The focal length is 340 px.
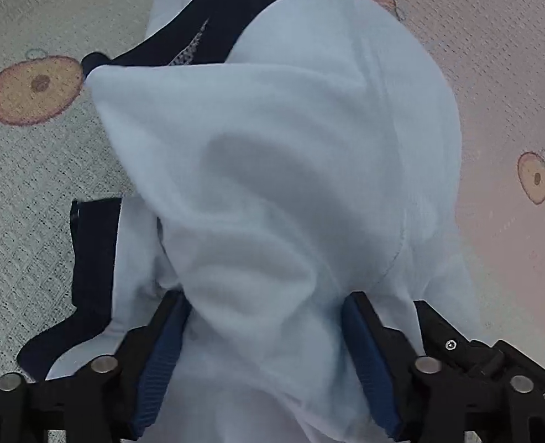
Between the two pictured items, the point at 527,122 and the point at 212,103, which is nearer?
the point at 212,103

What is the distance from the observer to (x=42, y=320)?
4.28 inches

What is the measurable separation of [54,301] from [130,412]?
0.078 m

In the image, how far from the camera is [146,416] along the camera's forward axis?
0.067 m

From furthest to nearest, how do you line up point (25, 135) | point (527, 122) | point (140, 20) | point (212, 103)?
point (527, 122), point (140, 20), point (25, 135), point (212, 103)

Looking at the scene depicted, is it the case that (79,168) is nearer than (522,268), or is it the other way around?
(79,168)

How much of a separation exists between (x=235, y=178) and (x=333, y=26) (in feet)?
0.208

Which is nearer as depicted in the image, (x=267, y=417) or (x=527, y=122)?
(x=267, y=417)

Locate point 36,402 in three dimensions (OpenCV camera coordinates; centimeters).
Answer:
(-5.4, 4.2, 5.7)

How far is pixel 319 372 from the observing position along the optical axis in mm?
96

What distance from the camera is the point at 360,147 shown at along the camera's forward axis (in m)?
0.098

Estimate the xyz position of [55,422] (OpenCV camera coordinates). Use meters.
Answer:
(-0.048, 0.046, 0.056)

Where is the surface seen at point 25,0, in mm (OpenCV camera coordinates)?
(-165, -146, 147)

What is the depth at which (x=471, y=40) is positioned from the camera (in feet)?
1.030

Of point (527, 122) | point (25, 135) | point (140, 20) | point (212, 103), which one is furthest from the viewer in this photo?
point (527, 122)

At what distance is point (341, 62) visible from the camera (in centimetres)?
9.9

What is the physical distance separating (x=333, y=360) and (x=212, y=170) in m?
0.068

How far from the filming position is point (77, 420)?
0.051 metres

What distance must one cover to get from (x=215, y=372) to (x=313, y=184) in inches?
2.59

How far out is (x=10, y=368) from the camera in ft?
0.312

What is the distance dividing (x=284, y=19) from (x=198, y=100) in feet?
0.144

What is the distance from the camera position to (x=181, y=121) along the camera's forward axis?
0.088 m

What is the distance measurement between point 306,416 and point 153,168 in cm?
8.8
